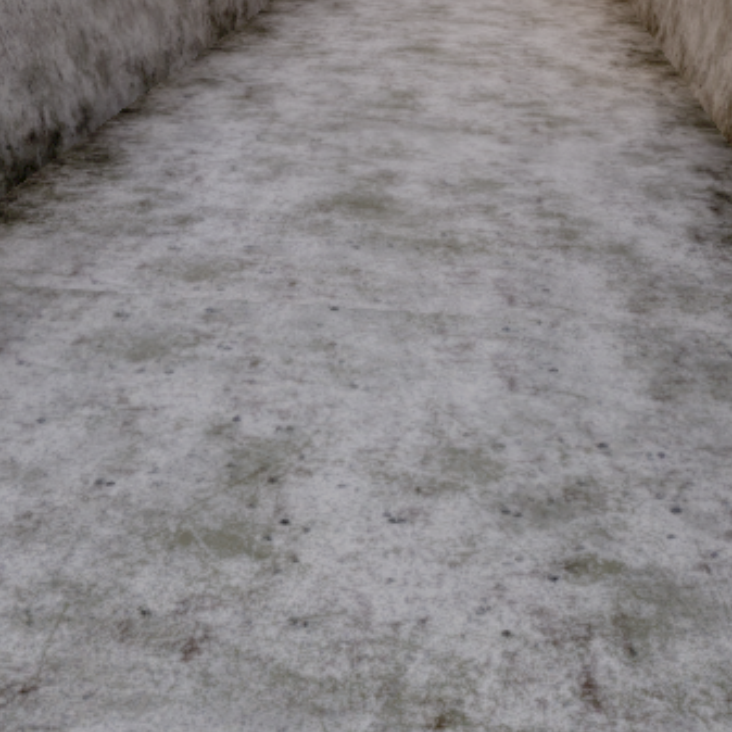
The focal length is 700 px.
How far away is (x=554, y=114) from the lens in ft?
14.5

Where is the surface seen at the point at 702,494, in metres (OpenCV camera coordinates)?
(0.87, 0.33, 1.67)

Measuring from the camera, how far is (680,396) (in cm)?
202

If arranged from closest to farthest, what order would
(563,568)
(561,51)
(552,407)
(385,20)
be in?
(563,568), (552,407), (561,51), (385,20)

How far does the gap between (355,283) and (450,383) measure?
2.31 feet

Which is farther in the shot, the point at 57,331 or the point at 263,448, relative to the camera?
the point at 57,331

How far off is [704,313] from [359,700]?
1.89 m

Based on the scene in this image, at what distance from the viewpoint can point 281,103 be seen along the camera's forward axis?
15.0 feet

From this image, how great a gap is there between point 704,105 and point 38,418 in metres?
4.31

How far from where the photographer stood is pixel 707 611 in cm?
137

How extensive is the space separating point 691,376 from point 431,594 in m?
1.19

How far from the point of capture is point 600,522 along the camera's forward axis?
161 cm

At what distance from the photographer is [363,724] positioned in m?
1.20

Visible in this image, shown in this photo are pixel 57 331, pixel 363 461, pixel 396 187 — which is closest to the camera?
pixel 363 461

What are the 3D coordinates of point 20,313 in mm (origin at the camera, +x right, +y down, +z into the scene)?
(-1131, -141, 2515)

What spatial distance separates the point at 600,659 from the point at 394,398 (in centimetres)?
99

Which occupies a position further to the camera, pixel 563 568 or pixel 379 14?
pixel 379 14

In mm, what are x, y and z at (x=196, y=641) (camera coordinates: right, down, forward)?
(-342, 568, 1381)

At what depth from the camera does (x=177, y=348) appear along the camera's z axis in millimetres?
2311

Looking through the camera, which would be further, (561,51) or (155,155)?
(561,51)

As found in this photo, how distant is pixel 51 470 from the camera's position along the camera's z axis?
1844mm

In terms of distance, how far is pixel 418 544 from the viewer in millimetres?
1575

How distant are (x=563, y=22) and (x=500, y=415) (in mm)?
5881
